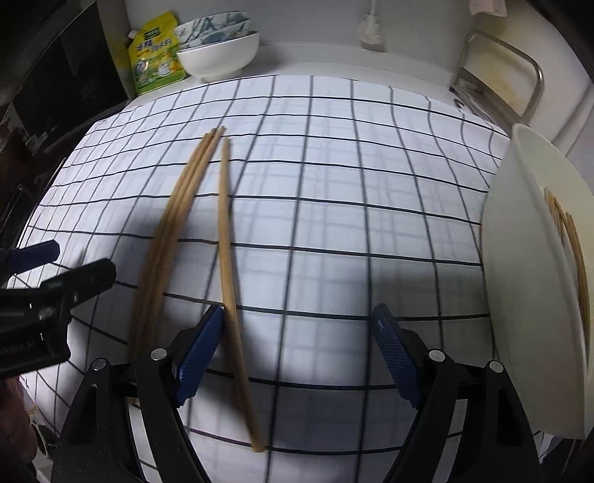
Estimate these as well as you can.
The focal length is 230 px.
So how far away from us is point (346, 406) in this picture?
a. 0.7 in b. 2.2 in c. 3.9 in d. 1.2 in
c
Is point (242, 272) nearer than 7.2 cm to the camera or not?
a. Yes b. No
b
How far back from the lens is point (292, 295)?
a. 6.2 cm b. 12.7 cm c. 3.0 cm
b
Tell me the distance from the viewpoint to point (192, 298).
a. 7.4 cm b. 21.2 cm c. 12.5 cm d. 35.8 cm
c
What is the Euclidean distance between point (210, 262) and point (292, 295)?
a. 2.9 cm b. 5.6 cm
b
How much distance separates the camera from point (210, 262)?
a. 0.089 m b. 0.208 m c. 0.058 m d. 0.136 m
d
